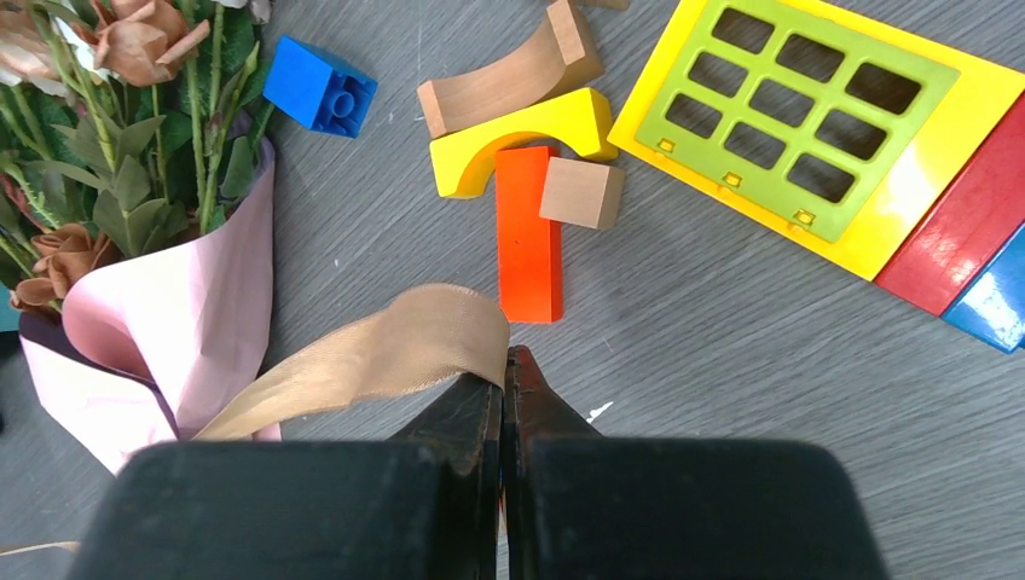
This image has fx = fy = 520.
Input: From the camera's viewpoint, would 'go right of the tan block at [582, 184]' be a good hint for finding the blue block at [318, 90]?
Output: no
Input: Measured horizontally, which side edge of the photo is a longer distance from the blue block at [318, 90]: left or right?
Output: right
